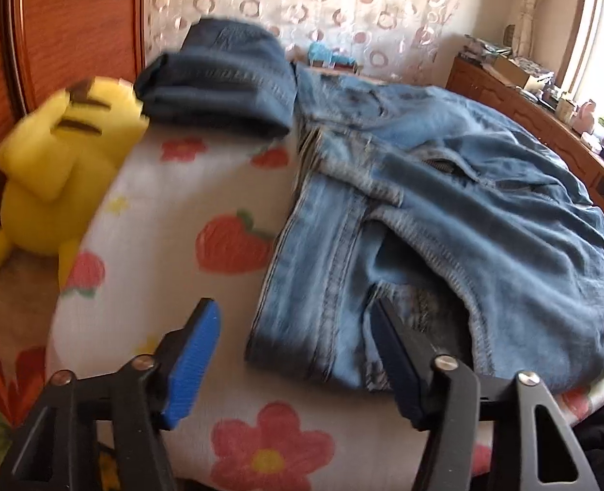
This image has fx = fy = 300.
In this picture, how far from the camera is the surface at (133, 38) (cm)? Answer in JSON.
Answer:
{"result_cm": 81.4}
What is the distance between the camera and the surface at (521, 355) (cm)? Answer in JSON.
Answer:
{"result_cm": 13.2}
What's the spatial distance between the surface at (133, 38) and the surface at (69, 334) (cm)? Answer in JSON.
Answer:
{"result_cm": 122.3}
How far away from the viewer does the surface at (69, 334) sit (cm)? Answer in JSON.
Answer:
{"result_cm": 11.3}
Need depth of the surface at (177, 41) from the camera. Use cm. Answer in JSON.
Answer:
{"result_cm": 160.5}
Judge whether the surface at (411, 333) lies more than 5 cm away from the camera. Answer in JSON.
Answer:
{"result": true}
